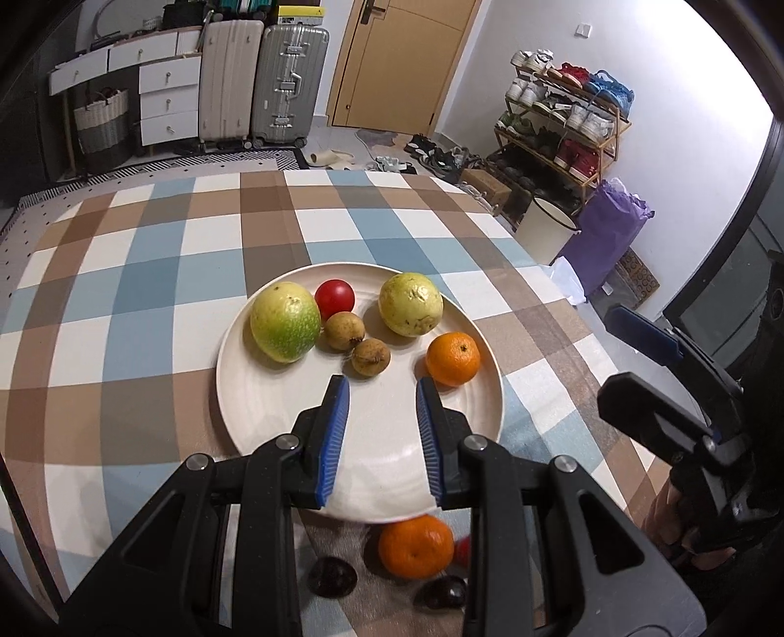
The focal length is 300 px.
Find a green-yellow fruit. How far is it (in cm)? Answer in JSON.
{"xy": [284, 315], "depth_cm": 17.5}
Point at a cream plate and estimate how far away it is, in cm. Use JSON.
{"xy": [382, 478], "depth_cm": 16.4}
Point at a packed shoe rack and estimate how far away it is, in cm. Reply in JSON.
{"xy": [608, 147], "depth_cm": 98.5}
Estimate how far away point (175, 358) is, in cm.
17.8
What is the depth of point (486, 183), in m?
1.364
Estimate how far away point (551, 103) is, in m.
1.057
